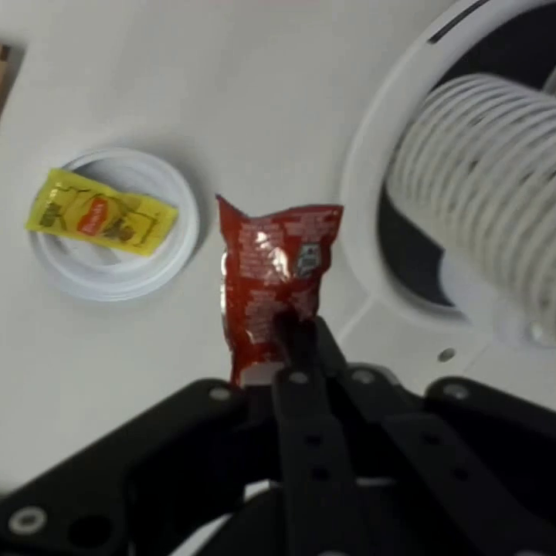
[INFO] the yellow packet @ x=84, y=211 width, estimated: 0.034 metres
[INFO] max dimension of the yellow packet @ x=84, y=211: 0.079 metres
[INFO] farther target (the red sachet @ x=276, y=257, the yellow packet @ x=84, y=211): The yellow packet
[INFO] 3D distance between the yellow packet @ x=84, y=211 and the red sachet @ x=276, y=257: 0.184 metres
